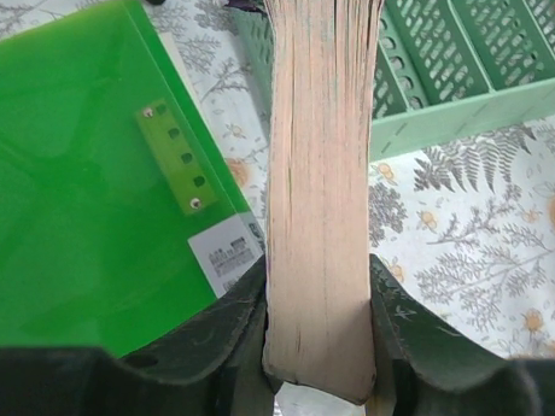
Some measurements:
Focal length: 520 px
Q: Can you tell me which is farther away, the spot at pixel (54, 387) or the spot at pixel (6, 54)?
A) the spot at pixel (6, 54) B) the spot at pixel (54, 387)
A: A)
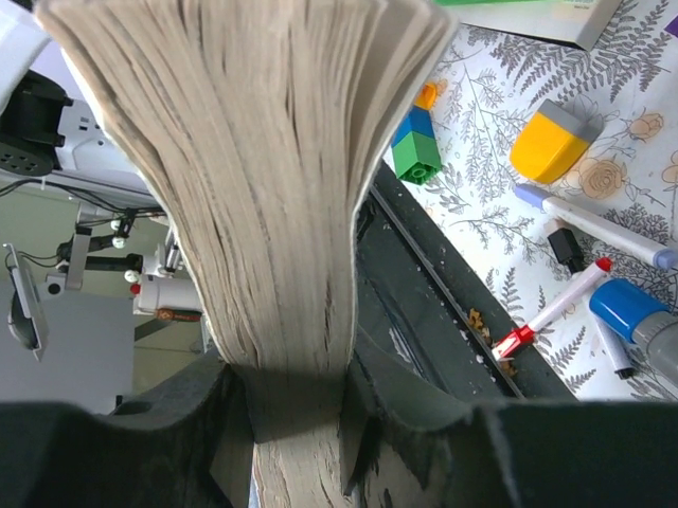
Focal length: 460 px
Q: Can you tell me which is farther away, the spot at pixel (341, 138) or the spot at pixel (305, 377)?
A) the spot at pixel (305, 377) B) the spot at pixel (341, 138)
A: A)
